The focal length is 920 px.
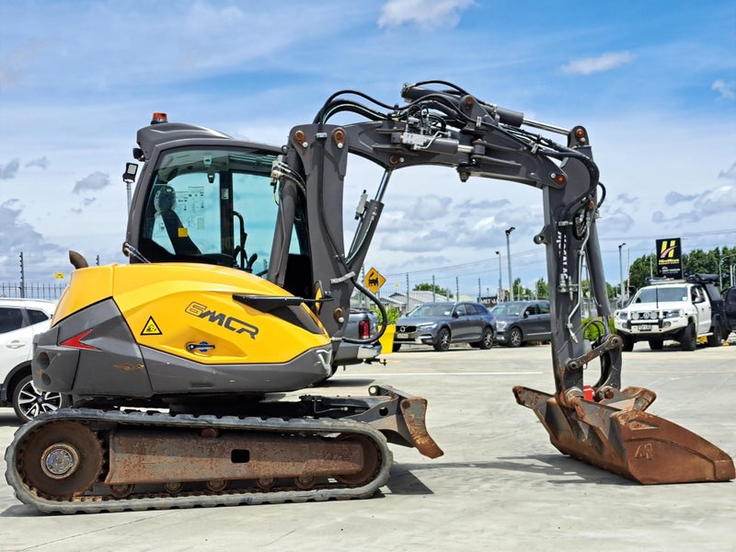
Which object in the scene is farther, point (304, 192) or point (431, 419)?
point (431, 419)

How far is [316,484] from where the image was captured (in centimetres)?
746

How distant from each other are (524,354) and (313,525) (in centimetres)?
2136

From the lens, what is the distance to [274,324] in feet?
23.7

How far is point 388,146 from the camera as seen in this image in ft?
26.9

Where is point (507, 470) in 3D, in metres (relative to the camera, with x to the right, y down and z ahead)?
(1.31, 1.83, 8.68)

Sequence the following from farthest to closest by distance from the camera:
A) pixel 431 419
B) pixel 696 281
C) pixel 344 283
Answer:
1. pixel 696 281
2. pixel 431 419
3. pixel 344 283

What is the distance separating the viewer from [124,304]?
712 cm

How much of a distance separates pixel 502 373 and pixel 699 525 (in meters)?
13.7

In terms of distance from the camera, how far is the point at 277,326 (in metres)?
7.23

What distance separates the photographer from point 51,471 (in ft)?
22.9

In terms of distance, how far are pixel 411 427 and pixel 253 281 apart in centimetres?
175

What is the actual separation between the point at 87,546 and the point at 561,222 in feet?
16.7

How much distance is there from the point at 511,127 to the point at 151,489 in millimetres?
4592

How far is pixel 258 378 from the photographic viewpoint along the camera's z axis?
7.12m

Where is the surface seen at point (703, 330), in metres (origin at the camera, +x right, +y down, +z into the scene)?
(10.26, 1.67, 28.27)

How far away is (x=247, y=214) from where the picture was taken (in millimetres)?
8328

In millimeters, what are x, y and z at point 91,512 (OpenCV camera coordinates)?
(-2076, 1779, 6938)

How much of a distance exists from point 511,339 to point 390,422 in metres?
25.5

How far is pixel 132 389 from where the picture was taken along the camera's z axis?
707 cm

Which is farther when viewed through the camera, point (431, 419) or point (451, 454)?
point (431, 419)

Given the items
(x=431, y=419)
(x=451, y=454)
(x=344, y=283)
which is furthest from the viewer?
(x=431, y=419)

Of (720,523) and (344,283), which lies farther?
(344,283)
